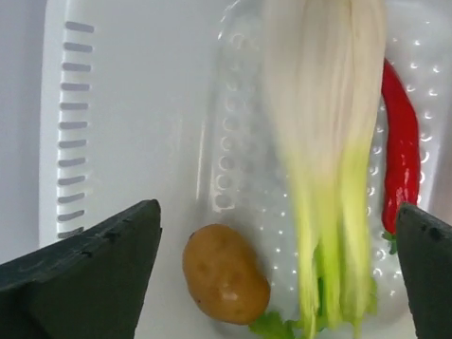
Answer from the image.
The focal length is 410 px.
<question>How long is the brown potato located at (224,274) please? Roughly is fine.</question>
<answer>Approx. 9 centimetres</answer>
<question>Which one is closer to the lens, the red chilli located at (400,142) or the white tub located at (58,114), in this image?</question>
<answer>The white tub</answer>
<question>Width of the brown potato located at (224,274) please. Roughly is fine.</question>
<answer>Approx. 6 centimetres</answer>
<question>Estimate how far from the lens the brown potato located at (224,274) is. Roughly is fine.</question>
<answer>Approx. 34 centimetres</answer>
